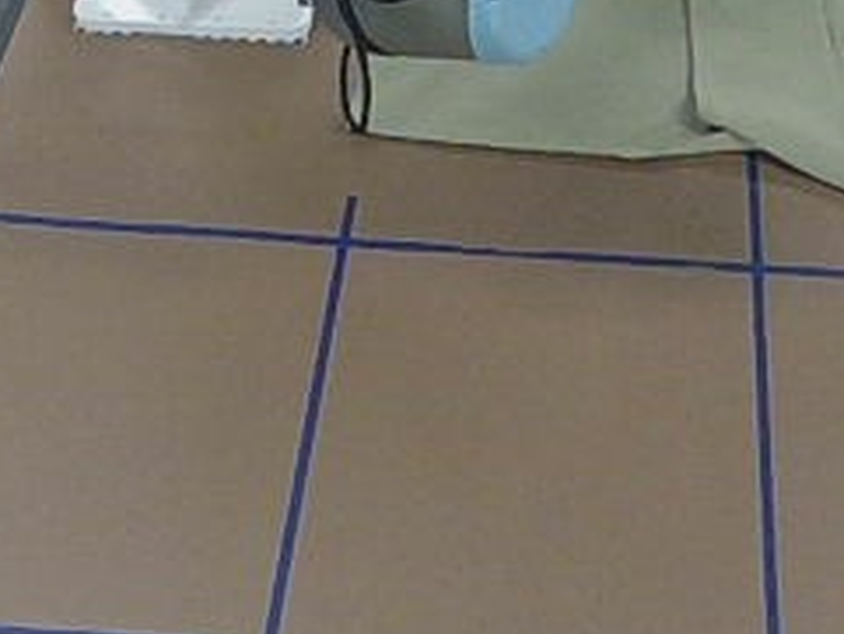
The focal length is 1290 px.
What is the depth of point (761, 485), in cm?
110.7
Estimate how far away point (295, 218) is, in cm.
126.8
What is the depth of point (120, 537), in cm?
107.3
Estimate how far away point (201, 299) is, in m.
1.214
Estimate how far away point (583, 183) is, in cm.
130.0
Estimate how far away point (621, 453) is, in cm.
112.2
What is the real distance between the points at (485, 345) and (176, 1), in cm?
54.3
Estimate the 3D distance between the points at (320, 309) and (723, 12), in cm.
57.2
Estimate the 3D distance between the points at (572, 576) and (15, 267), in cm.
60.7
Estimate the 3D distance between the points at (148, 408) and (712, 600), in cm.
51.7
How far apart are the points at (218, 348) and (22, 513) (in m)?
0.218
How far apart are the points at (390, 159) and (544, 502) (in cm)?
41.1
